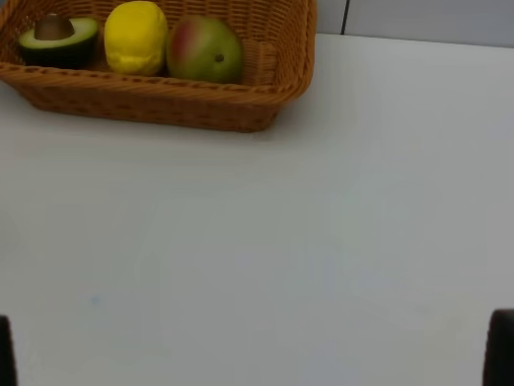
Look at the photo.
Q1. How far is the lemon near <137, 24> from the fingertips, broken down into sideways, up-down and forward-back? Give it in m. A rough figure will do.
A1. 0.09 left, 0.01 up, 0.44 forward

